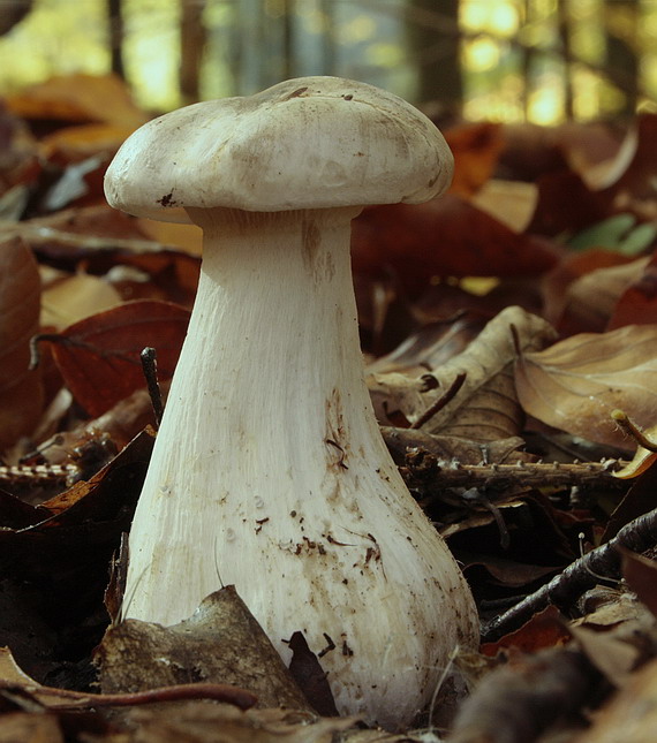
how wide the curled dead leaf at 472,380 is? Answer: Around 30 millimetres across.
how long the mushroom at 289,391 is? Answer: I'd say 125 millimetres.
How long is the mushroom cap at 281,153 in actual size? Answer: It's about 64 millimetres long.
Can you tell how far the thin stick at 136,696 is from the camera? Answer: 243 millimetres or so.
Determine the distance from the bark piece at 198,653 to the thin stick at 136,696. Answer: Close to 20 millimetres.
